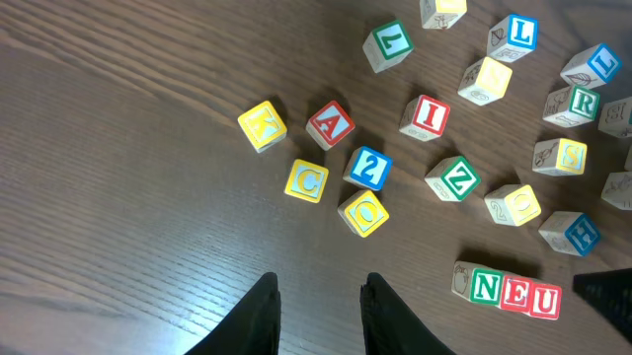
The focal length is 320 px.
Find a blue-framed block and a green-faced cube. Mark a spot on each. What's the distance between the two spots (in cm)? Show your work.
Blue-framed block: pixel (382, 162), depth ≈ 27.3 cm
Green-faced cube: pixel (387, 47), depth ≈ 27.8 cm
Offset across the image ≈ 10.0 cm
Depth offset = 27.8 - 27.3 = 0.5 cm
Total distance = √(offset across the image² + depth offset²) = √(10.0² + 0.5²) = 10.0 cm
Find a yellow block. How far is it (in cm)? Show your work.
Location: (365, 212)
Opposite edges: (355, 200), (377, 227)
Size in the image = √((377 - 355)² + (227 - 200)²) = 35 px
Physical size ≈ 2.9 cm
Distance from the camera = focal length · physical size / size in the image = 320 · 2.9 / 35 = 26.5 cm
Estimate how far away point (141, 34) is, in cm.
27.8
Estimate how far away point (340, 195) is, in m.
0.30
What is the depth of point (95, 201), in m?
0.27
